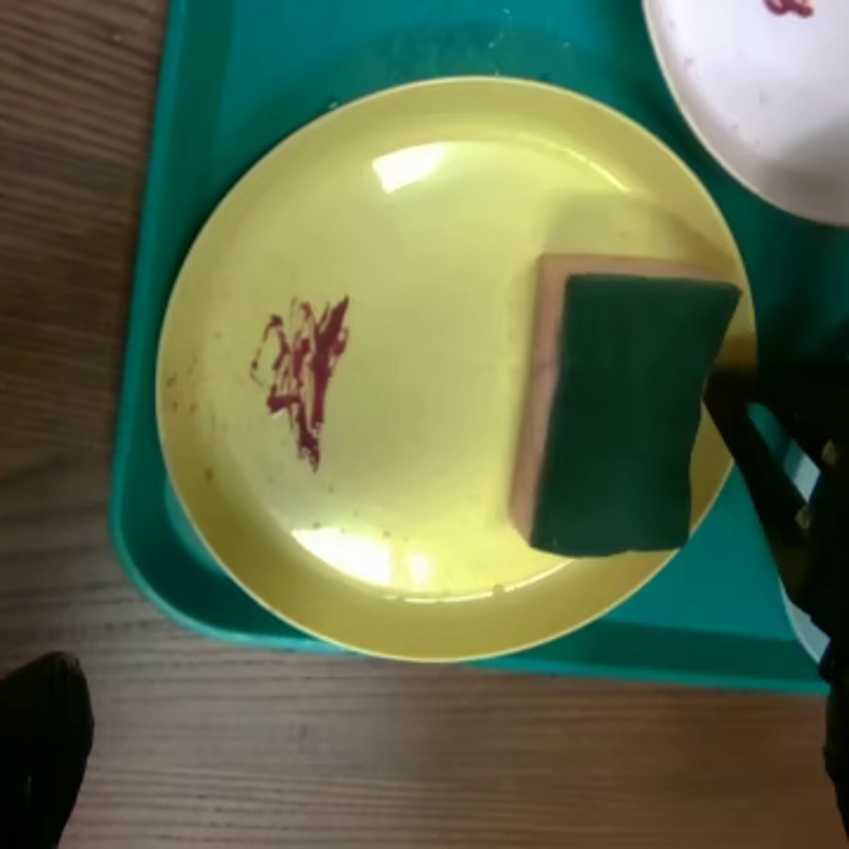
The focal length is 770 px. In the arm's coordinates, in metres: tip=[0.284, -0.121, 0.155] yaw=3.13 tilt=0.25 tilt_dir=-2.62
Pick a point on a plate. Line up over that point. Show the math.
Plate: pixel (345, 345)
Where the gripper would land: (347, 370)
Gap right in the image ≈ 0.000 m
Gap up in the image ≈ 0.008 m
Image right, in the arm's axes = (cos(yaw), sin(yaw)) = (cos(3.13), sin(3.13)) = (-1.000, 0.012)
Image up, in the arm's axes = (-sin(yaw), cos(yaw)) = (-0.012, -1.000)
Move = gap right × image right + gap up × image up = 0.000 × (-1.000, 0.012) + 0.008 × (-0.012, -1.000) = (0.000, -0.008) m
Goal = tip + move = (0.284, -0.121) + (0.000, -0.008) = (0.284, -0.129) m
Length of the move = √(0.000² + (-0.008)²) = 0.008 m
Already lined up (within 0.02 m)? 0.008 < 0.02, so yes
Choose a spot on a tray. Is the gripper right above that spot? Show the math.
Tray: pixel (272, 60)
Where the gripper would land: (347, 370)
Gap right in the image ≈ -0.018 m
Gap up in the image ≈ 0.090 m
Image right, in the arm's axes = (cos(yaw), sin(yaw)) = (cos(3.13), sin(3.13)) = (-1.000, 0.012)
Image up, in the arm's axes = (-sin(yaw), cos(yaw)) = (-0.012, -1.000)
Move = gap right × image right + gap up × image up = -0.018 × (-1.000, 0.012) + 0.090 × (-0.012, -1.000) = (0.017, -0.090) m
Goal = tip + move = (0.284, -0.121) + (0.017, -0.090) = (0.301, -0.211) m
Length of the move = √(0.017² + (-0.090)²) = 0.092 m
Lined up (within 0.02 m)? 0.092 ≥ 0.02, so no
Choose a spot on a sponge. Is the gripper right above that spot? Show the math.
Sponge: pixel (633, 314)
Where the gripper would land: (347, 370)
Gap right in the image ≈ 0.081 m
Gap up in the image ≈ 0.022 m
Image right, in the arm's axes = (cos(yaw), sin(yaw)) = (cos(3.13), sin(3.13)) = (-1.000, 0.012)
Image up, in the arm's axes = (-sin(yaw), cos(yaw)) = (-0.012, -1.000)
Move = gap right × image right + gap up × image up = 0.081 × (-1.000, 0.012) + 0.022 × (-0.012, -1.000) = (-0.081, -0.021) m
Goal = tip + move = (0.284, -0.121) + (-0.081, -0.021) = (0.203, -0.142) m
Length of the move = √((-0.081)² + (-0.021)²) = 0.084 m
Lined up (within 0.02 m)? 0.084 ≥ 0.02, so no
